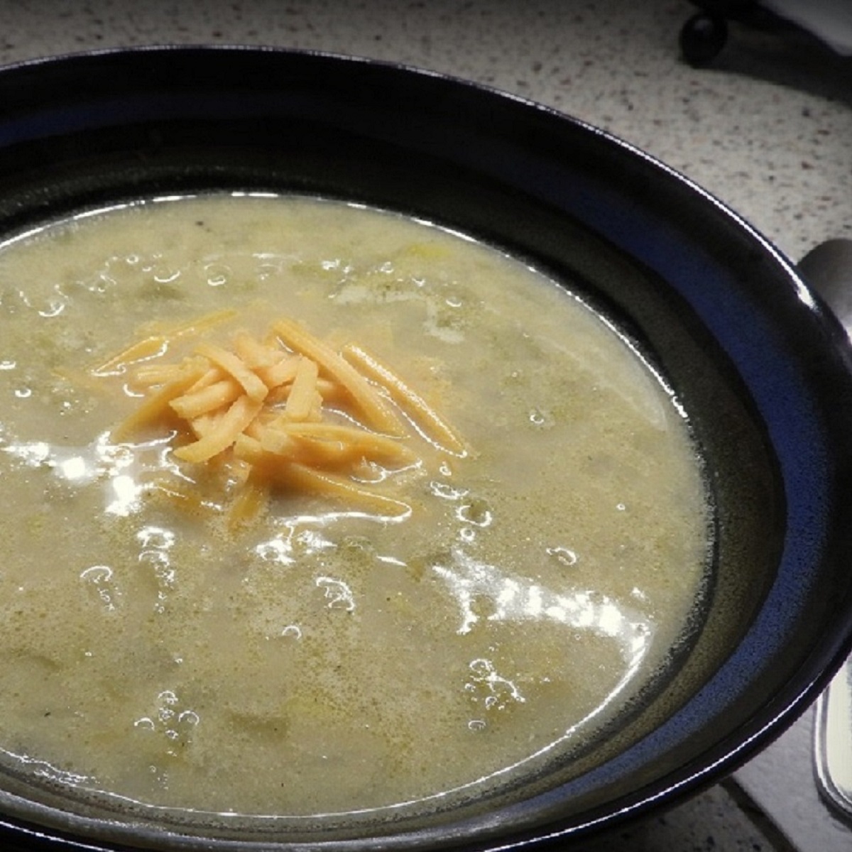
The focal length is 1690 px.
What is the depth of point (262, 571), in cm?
29.9
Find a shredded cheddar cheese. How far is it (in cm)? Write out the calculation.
Position in the image: (280, 414)
Edge pixels: (91, 371), (464, 451)
Span in the image = sqrt((464 - 91)**2 + (451 - 371)**2) = 381 px
Actual span ~ 7.2 cm
Distance from the camera = focal length * actual span / span in the image = 1690 * 7.2 / 381 = 31.9 cm
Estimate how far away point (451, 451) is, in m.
0.325
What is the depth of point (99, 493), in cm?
30.8
